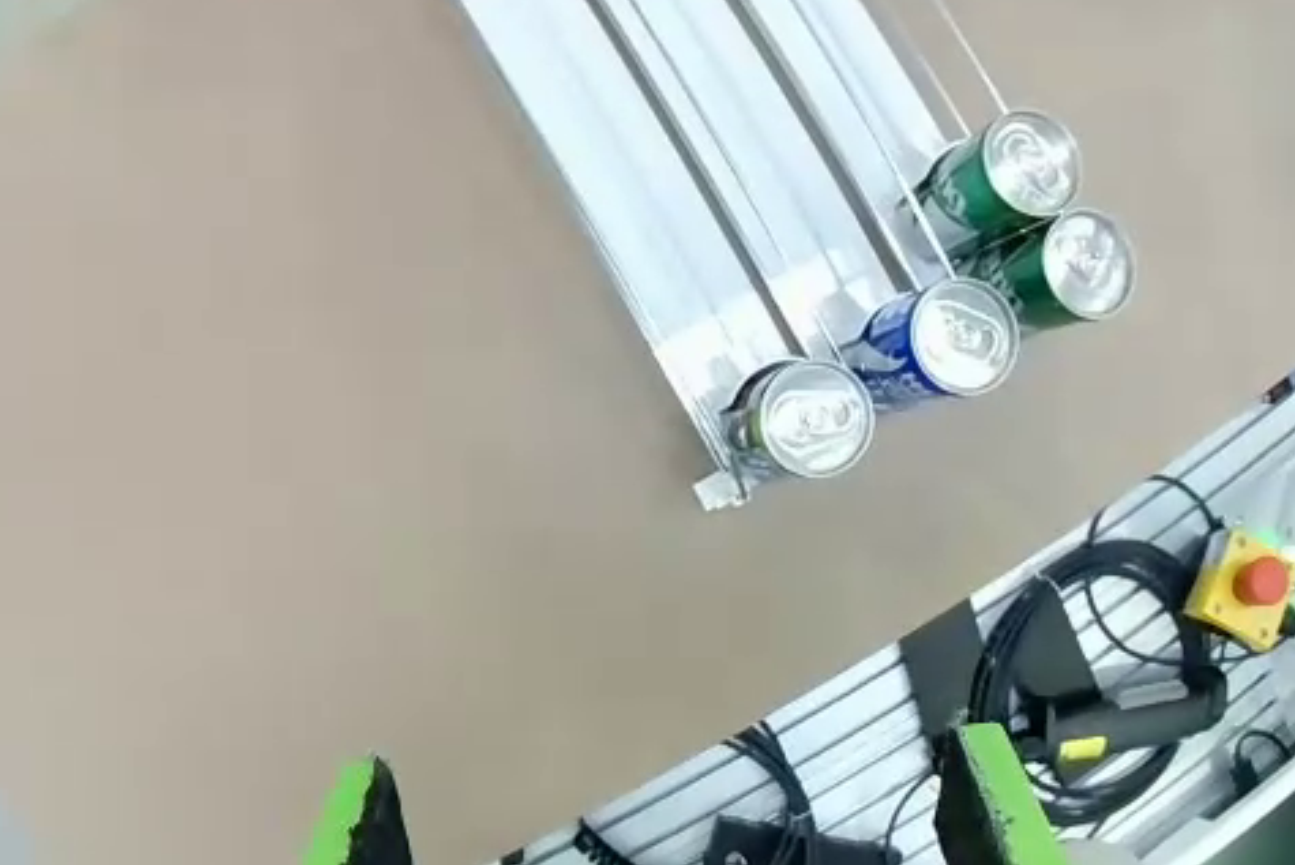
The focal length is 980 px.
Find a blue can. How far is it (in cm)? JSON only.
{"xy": [944, 339], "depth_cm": 41.1}
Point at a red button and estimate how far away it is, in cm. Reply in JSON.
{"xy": [1260, 585], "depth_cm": 63.1}
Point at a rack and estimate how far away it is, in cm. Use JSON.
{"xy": [734, 126], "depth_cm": 53.2}
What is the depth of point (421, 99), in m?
0.526
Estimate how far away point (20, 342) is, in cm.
52.4
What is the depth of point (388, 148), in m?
0.528
